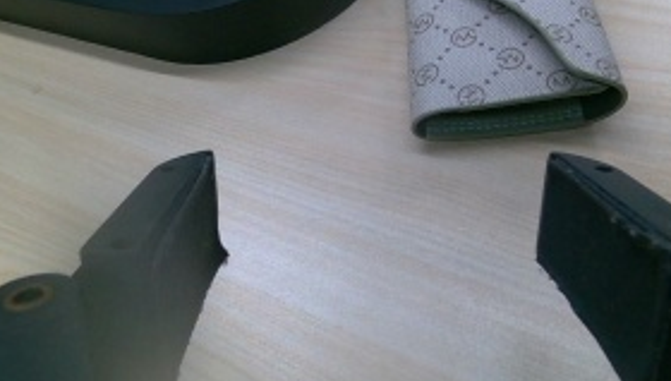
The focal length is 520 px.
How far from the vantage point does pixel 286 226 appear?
6.92 inches

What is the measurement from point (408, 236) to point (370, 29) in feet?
0.32

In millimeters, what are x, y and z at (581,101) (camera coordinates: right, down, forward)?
(78, -28, 165)

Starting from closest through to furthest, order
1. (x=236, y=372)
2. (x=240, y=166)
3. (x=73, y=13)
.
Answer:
(x=236, y=372)
(x=240, y=166)
(x=73, y=13)

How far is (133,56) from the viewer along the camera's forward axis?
0.800 feet

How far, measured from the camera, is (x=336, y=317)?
15.6 centimetres

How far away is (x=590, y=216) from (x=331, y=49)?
0.15 metres

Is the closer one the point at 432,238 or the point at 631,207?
the point at 631,207

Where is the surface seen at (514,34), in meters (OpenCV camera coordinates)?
(0.058, -0.051, 0.167)

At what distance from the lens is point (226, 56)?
222mm

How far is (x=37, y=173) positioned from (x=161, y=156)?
0.06m

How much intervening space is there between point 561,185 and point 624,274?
21 mm

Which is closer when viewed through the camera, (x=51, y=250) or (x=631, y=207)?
(x=631, y=207)

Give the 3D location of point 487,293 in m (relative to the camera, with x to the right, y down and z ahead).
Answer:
(0.043, 0.029, 0.149)

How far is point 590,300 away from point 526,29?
0.11 metres

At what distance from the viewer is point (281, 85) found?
210 millimetres

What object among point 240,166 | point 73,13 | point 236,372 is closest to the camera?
point 236,372

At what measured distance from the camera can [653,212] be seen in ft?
0.25

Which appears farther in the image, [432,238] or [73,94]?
[73,94]

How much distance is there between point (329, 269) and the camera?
16.4 cm

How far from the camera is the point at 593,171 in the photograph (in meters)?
0.09

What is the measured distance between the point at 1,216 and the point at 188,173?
16.2cm

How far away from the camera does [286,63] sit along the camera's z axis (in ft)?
0.71
